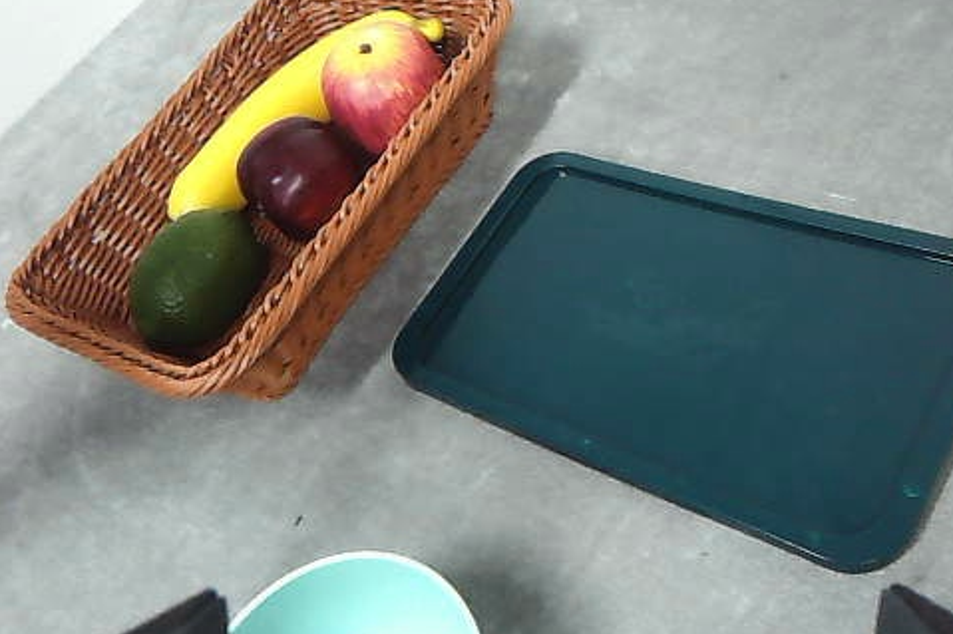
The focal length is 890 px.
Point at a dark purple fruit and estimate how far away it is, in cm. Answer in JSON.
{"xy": [301, 169], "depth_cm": 48.4}
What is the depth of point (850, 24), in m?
0.505
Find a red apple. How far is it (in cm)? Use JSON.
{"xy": [382, 82], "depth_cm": 48.7}
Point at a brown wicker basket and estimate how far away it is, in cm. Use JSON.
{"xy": [329, 227], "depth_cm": 44.5}
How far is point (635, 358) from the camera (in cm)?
42.6
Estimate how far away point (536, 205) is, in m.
0.501
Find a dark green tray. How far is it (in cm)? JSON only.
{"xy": [715, 354], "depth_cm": 41.3}
